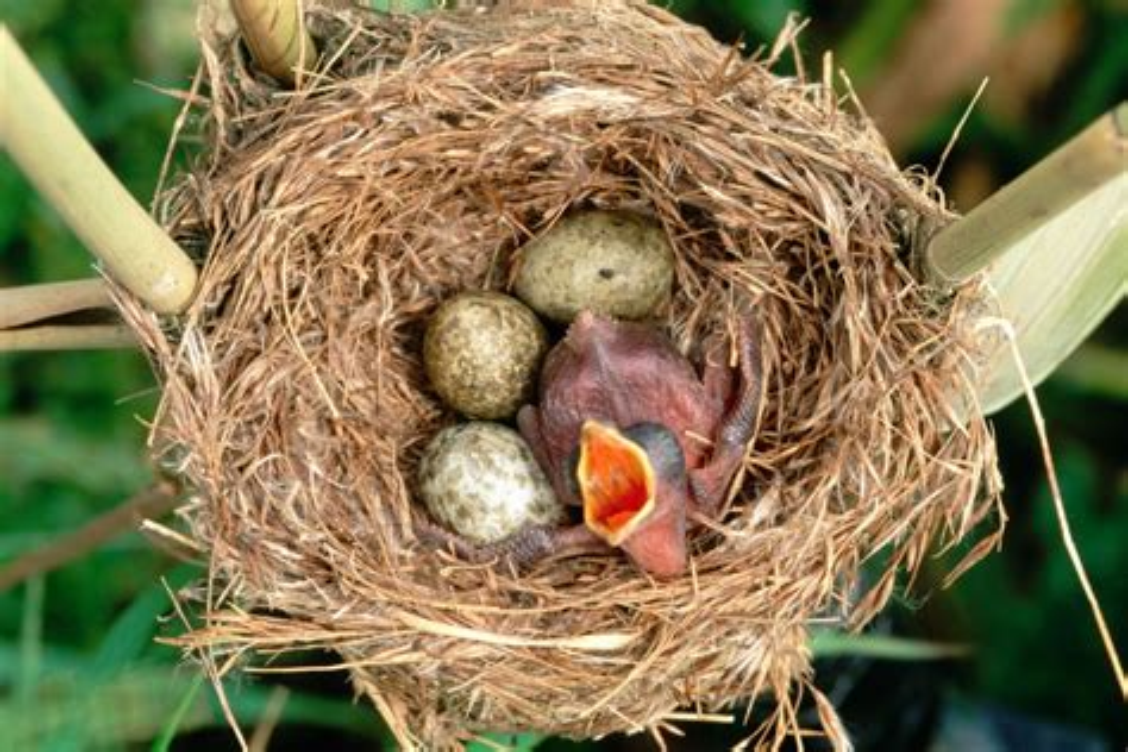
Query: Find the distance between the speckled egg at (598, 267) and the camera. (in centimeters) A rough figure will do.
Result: I'd say 29 cm.
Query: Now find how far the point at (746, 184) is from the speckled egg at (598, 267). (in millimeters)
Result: That's roughly 26 mm.
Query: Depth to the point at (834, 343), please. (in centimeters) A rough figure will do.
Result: That's 27 cm.
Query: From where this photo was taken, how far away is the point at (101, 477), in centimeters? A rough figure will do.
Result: I'd estimate 36 cm.
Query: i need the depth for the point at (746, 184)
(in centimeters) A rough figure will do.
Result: The depth is 27 cm.
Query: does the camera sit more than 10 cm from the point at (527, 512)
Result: Yes
